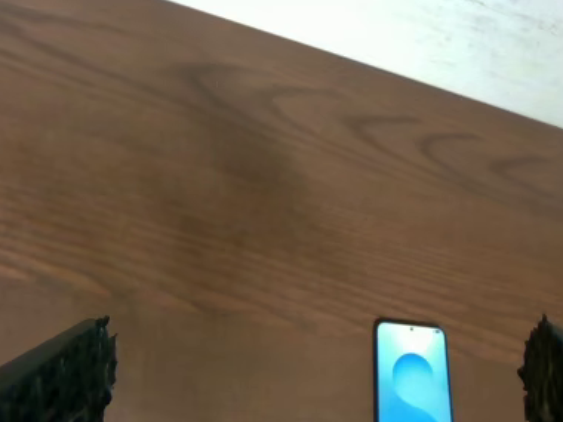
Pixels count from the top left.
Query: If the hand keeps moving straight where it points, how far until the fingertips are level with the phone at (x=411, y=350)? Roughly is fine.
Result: 27 cm
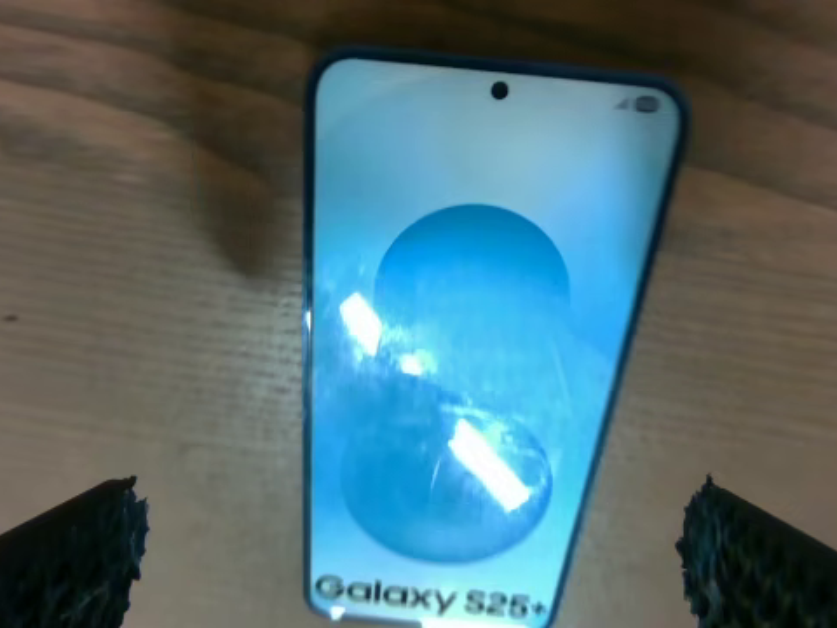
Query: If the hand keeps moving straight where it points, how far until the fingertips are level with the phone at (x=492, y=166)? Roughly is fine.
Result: 4 cm
